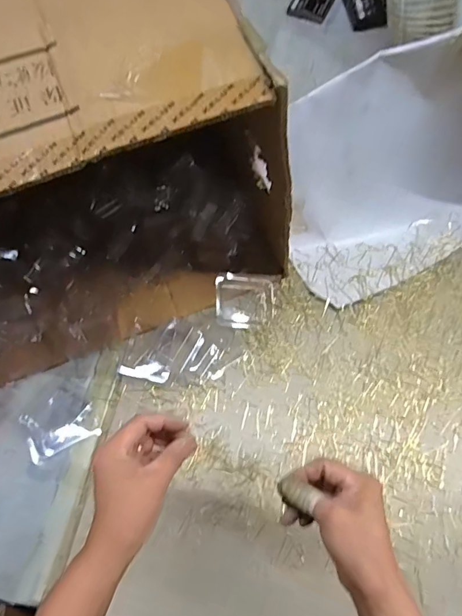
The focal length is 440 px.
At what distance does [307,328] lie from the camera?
0.624 metres

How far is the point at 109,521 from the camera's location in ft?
1.127

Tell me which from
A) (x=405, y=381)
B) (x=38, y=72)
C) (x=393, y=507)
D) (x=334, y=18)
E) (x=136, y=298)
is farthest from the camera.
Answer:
(x=334, y=18)

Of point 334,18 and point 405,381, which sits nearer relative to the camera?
point 405,381

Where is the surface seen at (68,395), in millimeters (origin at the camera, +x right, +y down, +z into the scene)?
(-226, 122, 611)

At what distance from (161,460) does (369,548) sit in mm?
182

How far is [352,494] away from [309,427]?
19.3cm

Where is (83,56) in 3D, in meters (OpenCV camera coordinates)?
(-0.127, -0.217, 0.393)

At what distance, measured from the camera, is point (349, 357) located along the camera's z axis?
59.9cm

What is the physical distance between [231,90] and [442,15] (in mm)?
544

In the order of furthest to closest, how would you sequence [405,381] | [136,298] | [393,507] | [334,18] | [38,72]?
[334,18] → [136,298] → [405,381] → [393,507] → [38,72]

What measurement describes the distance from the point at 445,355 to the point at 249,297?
0.282m

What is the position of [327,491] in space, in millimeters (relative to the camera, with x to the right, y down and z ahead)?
(90, 171, 401)

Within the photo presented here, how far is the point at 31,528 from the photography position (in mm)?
537

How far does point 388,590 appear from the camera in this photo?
1.041ft

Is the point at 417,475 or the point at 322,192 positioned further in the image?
the point at 322,192

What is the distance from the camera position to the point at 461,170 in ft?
2.138

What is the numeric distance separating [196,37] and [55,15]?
133 millimetres

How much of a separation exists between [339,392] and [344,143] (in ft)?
1.139

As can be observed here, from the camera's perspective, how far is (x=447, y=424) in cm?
54.6

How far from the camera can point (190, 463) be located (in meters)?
0.555

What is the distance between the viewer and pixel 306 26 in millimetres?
942
